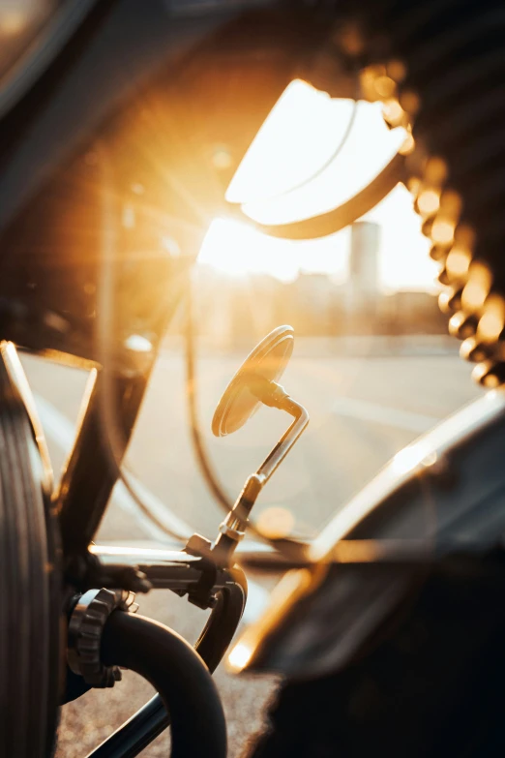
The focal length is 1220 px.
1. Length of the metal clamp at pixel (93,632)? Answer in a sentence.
The overall length of the metal clamp at pixel (93,632) works out to 6.3 cm.
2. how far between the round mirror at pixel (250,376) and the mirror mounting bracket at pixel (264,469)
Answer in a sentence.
The round mirror at pixel (250,376) and the mirror mounting bracket at pixel (264,469) are 7.5 cm apart.
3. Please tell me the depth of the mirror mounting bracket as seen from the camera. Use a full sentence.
The camera's distance to the mirror mounting bracket comes out to 90.6 cm.
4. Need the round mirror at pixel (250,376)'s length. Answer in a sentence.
The span of the round mirror at pixel (250,376) along its longest direction is 9.5 cm.
